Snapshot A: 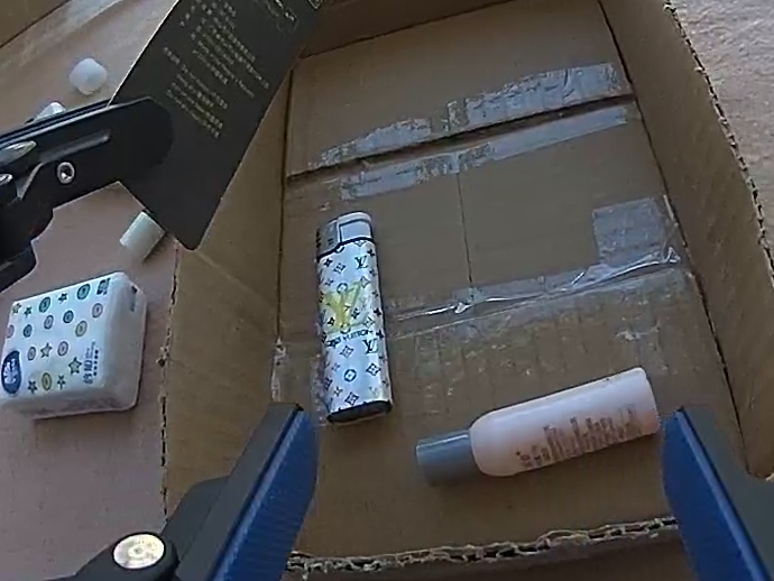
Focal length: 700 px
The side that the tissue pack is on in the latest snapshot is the left.
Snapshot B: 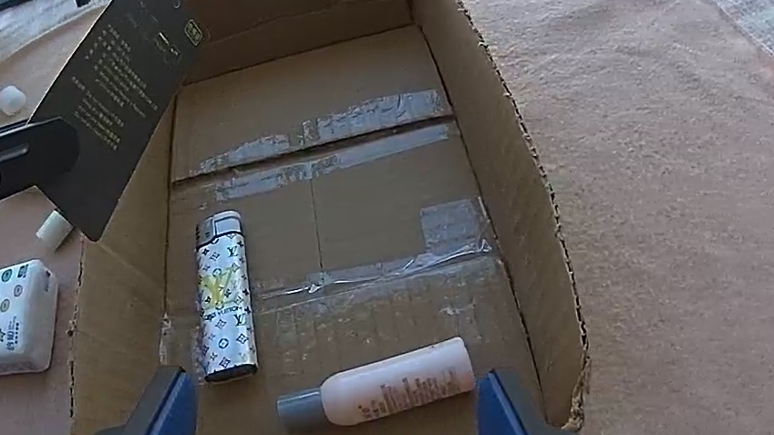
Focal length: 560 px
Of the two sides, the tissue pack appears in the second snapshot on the left.
